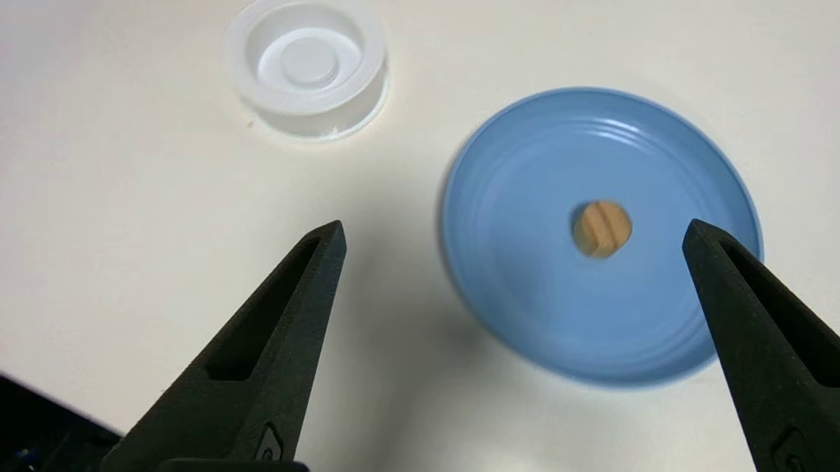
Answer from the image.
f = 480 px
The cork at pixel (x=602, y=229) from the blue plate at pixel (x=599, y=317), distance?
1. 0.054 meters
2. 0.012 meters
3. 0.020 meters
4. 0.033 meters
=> 1
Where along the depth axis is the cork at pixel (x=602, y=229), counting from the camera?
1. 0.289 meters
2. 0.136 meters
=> 1
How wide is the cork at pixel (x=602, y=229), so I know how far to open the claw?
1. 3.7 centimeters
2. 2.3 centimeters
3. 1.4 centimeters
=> 1
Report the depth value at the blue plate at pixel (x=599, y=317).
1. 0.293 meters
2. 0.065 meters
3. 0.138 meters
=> 1
